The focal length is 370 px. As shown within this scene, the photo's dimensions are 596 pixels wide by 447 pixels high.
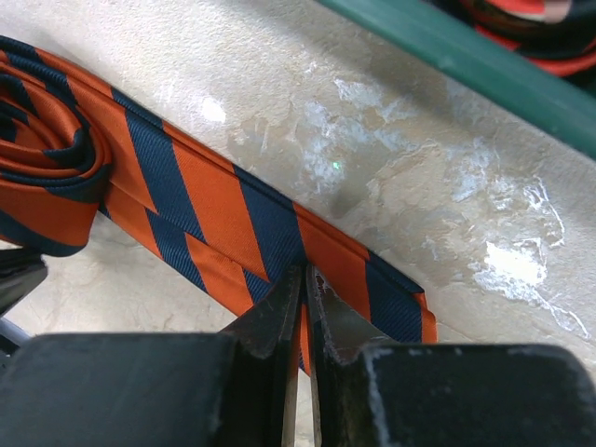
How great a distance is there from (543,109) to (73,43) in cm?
18.3

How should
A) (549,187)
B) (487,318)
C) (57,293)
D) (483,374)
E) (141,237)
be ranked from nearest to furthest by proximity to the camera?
(483,374) < (549,187) < (487,318) < (141,237) < (57,293)

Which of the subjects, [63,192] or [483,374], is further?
[63,192]

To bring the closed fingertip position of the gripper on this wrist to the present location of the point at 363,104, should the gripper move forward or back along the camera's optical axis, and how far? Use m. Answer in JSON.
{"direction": "back", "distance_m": 0.022}

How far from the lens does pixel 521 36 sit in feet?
0.224

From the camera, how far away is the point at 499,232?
0.420 ft

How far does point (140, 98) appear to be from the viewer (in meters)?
0.154

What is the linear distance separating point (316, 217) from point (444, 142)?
2.15 inches

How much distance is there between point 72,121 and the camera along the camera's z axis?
14.8 cm

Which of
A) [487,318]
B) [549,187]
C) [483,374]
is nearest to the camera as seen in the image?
[483,374]

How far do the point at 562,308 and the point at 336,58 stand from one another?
0.120 meters

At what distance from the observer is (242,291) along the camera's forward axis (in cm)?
16.5

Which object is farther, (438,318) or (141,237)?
(141,237)

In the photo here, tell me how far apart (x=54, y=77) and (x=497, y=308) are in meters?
0.202

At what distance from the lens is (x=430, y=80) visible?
119mm

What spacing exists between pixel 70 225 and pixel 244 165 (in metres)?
0.080

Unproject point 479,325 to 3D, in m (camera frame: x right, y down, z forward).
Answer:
(0.068, 0.038, 0.142)

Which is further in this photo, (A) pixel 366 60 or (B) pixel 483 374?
(A) pixel 366 60

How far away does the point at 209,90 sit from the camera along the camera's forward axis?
144mm

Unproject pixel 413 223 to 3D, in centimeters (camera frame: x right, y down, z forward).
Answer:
(4.0, -0.2, 13.7)

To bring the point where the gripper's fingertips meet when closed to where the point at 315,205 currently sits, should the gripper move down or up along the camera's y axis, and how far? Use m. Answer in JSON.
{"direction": "up", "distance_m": 0.027}

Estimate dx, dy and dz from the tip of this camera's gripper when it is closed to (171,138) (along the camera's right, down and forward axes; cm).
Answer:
(-5.4, -5.6, 0.2)

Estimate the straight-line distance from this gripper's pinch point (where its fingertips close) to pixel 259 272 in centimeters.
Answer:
2.0

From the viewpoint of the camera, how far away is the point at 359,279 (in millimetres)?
145

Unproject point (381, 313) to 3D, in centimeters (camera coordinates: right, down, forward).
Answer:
(3.1, 3.4, 14.7)

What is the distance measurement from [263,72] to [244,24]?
17 mm

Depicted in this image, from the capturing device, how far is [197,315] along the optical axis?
186 millimetres
